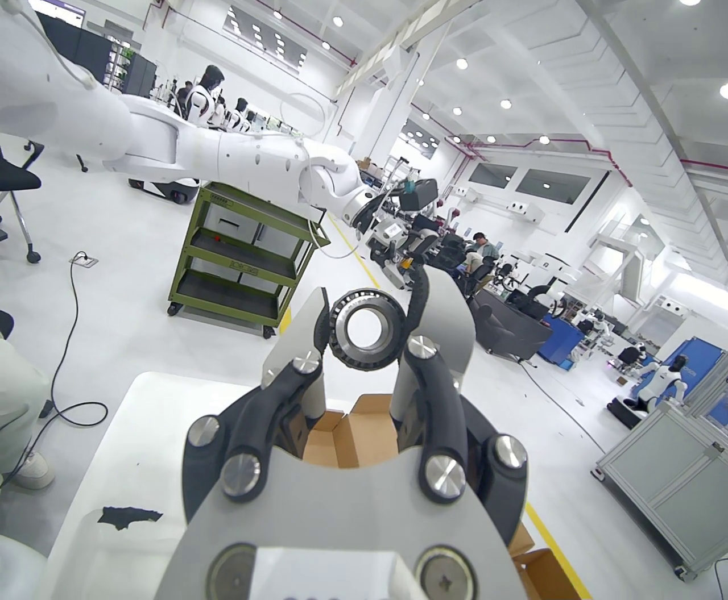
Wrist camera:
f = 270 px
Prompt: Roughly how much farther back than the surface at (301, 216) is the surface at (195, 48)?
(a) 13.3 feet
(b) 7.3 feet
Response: (a) 13.3 feet

